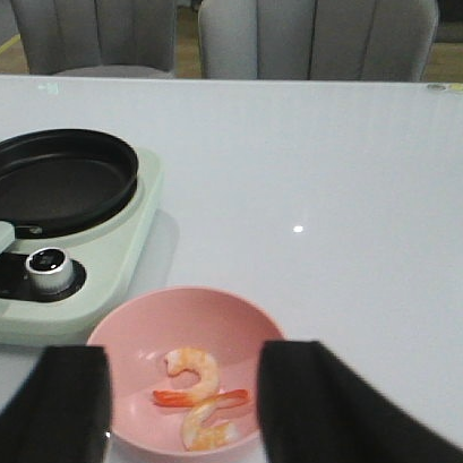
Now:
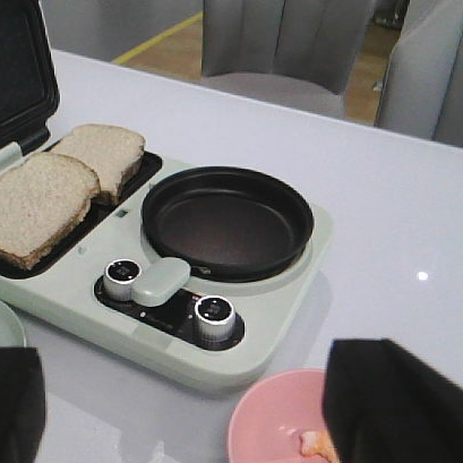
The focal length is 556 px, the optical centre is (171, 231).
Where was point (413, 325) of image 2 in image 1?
[256, 235]
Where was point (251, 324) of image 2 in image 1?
[93, 266]
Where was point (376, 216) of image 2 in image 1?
[207, 152]
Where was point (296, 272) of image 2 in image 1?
[131, 209]
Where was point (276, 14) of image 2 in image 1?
[89, 5]
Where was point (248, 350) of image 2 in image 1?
[92, 289]
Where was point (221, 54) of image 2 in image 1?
[46, 56]
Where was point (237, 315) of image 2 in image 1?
[74, 261]
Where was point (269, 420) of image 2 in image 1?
[128, 351]
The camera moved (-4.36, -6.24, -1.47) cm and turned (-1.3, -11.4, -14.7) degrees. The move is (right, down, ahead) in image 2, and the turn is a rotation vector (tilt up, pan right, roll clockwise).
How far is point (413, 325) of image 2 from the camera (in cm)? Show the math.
Same point in image 1: (256, 235)
Lens distortion: small
Corrected for the turn = (256, 235) rotated by (1.3, 11.4, 14.7) degrees = (371, 260)
Shift in y = 260 - 325 = -65 px
Pixels from centre = 260 - 231 = 29 px
Depth = (focal length * move down - pixels from centre * move ahead) / shift = (556 * (-6.24) - 29 * (-1.47)) / (-65) = (-3469.44 - (-42.63)) / (-65) = -3426.81 / (-65) = 52.7 cm
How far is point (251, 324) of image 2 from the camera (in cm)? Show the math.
Same point in image 1: (93, 266)
Lens distortion: small
Corrected for the turn = (93, 266) rotated by (1.3, 11.4, 14.7) degrees = (198, 247)
Shift in y = 247 - 324 = -77 px
Pixels from centre = 247 - 231 = 16 px
Depth = (focal length * move down - pixels from centre * move ahead) / shift = (556 * (-6.24) - 16 * (-1.47)) / (-77) = (-3469.44 - (-23.52)) / (-77) = -3445.92 / (-77) = 44.8 cm
